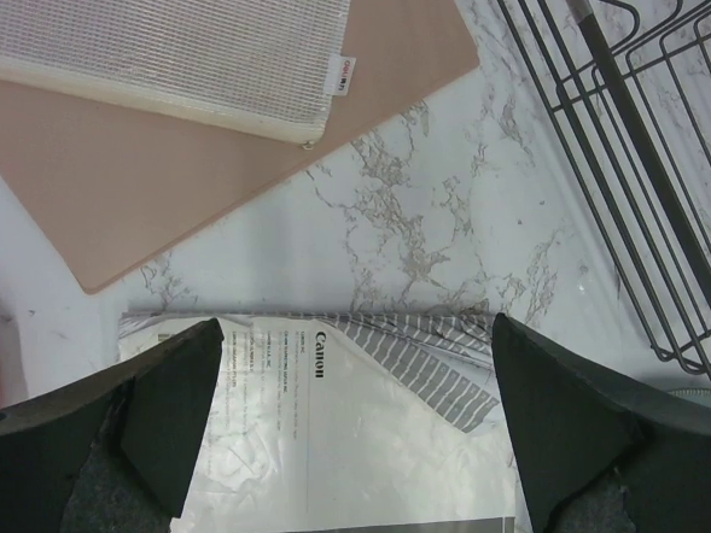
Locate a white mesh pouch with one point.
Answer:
(172, 40)

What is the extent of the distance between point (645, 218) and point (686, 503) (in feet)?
1.136

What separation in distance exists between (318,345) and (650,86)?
0.315 metres

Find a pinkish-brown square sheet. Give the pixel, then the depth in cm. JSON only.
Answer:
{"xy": [147, 183], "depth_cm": 29.6}

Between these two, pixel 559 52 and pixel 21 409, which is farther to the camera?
pixel 559 52

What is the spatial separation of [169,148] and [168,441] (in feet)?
0.762

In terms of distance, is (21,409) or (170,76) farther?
(170,76)

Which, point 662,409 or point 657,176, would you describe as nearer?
point 662,409

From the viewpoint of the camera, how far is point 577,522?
90mm

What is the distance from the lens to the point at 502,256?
33.4cm

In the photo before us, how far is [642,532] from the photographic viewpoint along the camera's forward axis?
0.234ft

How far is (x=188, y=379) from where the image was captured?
0.401 feet

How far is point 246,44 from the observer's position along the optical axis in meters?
0.297

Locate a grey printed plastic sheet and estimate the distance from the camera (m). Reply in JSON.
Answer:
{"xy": [353, 449], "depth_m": 0.303}

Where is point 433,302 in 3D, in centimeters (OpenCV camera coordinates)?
(5.4, 2.5, 32.6)

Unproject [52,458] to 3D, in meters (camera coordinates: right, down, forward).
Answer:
(-0.045, 0.028, 0.069)

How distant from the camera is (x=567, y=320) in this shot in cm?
34.0

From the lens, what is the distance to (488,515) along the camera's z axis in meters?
0.318

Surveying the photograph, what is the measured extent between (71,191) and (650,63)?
41.7cm

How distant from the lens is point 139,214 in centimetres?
29.6
